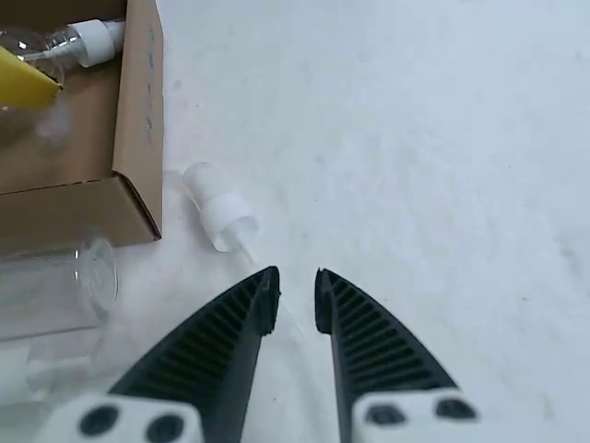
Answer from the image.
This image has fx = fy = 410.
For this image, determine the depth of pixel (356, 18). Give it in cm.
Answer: 30.2 centimetres
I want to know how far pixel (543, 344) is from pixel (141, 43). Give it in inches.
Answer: 9.7 inches
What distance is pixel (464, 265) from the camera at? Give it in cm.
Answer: 20.5 centimetres
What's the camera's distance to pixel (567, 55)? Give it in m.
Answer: 0.291 metres
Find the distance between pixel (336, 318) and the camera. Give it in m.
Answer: 0.113 metres
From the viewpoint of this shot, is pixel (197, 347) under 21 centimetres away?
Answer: yes
